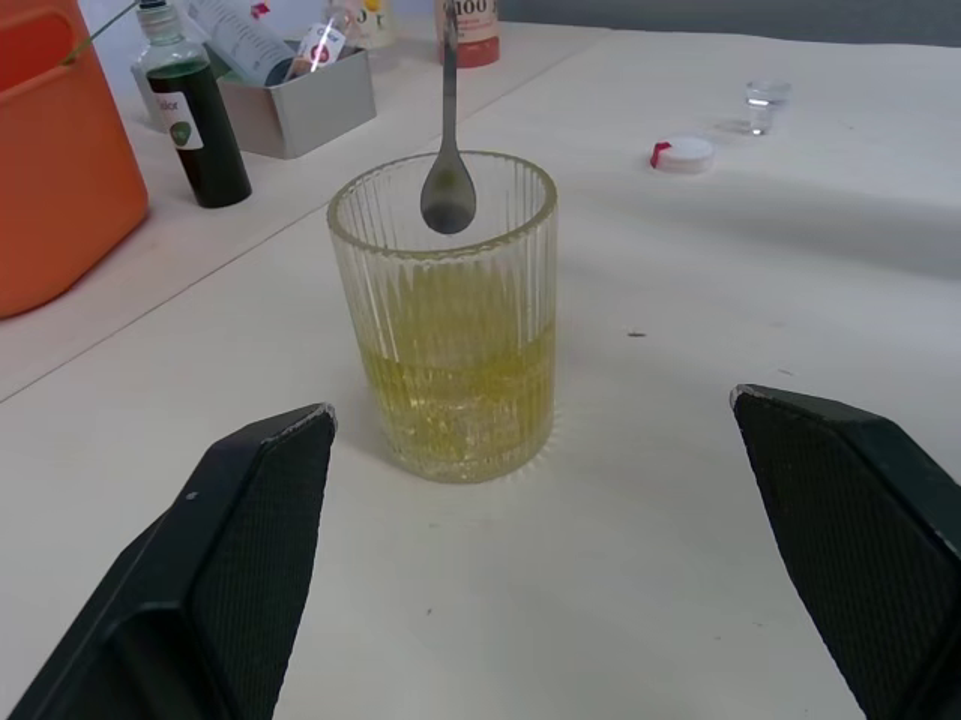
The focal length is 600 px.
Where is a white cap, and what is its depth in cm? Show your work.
Location: (679, 153)
Edge pixels: (652, 154), (713, 154)
Apparent span = 713 - 652 = 61 px
Real span ~ 3.9 cm
Depth = focal length * real span / apparent span = 600 * 3.9 / 61 = 38.4 cm
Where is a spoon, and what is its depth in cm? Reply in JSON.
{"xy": [448, 198], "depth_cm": 19.2}
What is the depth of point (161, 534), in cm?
6.2
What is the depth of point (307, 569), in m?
0.083
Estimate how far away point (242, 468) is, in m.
0.070
